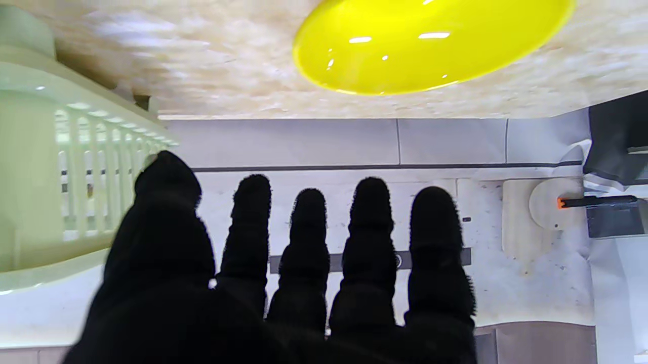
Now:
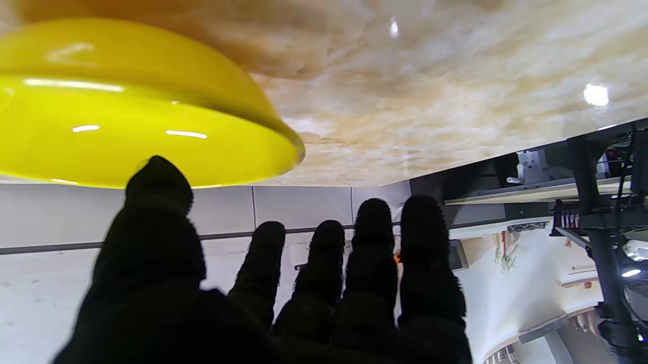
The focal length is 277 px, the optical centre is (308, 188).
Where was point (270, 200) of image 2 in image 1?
[413, 135]
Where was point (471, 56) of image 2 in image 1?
out of view
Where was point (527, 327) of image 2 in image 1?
out of view
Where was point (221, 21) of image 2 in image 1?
out of view
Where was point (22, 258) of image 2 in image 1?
[234, 173]
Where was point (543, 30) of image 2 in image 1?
out of view
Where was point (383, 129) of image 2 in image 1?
[605, 23]
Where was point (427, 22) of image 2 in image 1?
out of view
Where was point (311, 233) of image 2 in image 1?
[457, 168]
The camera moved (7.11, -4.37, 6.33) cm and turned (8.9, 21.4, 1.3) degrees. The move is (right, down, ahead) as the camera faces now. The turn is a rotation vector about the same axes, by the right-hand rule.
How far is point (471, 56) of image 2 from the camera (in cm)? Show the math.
Match in image 1: out of view, so can't triangulate
Depth by eye ≈ 14.2 cm
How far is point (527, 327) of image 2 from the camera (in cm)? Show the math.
Match in image 1: out of view, so can't triangulate
Depth by eye ≈ 153.9 cm
